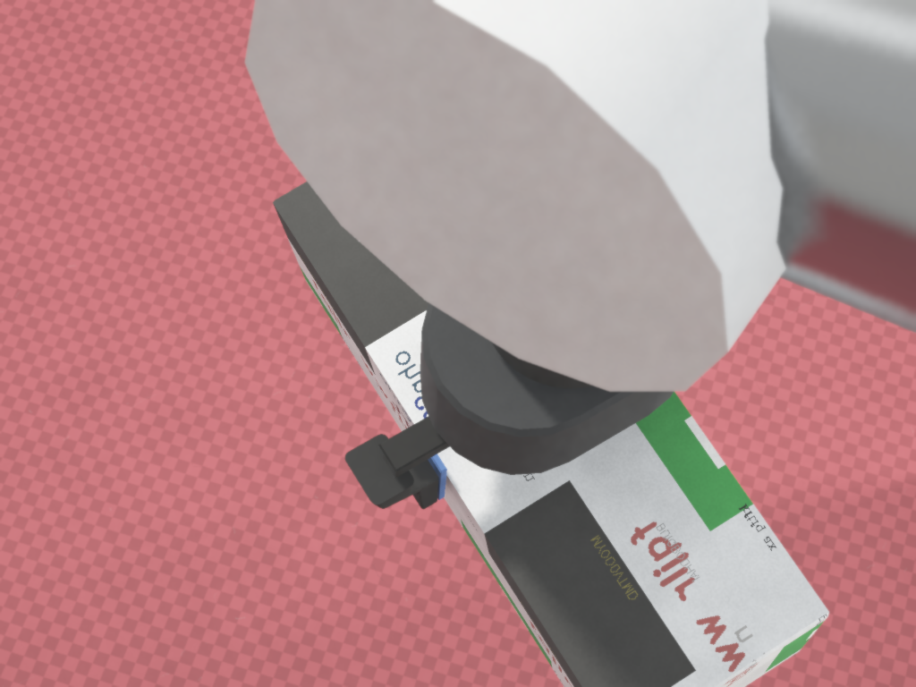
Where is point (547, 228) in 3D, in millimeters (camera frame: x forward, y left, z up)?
(288, -15, 19)

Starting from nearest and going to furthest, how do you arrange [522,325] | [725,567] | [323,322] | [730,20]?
[730,20], [522,325], [725,567], [323,322]

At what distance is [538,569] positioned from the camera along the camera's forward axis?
49.2cm

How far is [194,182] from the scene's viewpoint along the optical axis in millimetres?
1678

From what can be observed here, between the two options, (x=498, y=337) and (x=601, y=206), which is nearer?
(x=601, y=206)

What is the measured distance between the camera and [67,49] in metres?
1.748

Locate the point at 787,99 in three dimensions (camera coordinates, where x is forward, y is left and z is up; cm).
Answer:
(26.5, -5.1, 3.8)

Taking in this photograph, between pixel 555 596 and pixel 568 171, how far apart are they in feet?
0.791

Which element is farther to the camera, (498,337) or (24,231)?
(24,231)

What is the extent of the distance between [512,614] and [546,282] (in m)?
1.205

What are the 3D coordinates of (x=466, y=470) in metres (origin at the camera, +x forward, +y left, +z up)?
(0.502, -0.002, -0.037)

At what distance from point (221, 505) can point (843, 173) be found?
4.278ft

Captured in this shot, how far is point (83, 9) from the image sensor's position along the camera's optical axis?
1771 mm

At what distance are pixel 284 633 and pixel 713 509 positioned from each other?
1027 millimetres

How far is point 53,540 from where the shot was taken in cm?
151.3

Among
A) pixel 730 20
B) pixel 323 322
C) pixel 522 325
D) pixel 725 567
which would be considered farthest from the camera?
pixel 323 322

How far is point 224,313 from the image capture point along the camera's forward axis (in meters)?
1.614

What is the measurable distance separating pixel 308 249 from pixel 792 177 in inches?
10.88

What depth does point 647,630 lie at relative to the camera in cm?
48.4

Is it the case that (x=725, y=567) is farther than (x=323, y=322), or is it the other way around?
(x=323, y=322)

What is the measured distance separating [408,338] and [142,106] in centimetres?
126.0

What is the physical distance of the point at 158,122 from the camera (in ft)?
5.606

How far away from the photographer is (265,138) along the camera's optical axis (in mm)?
1701
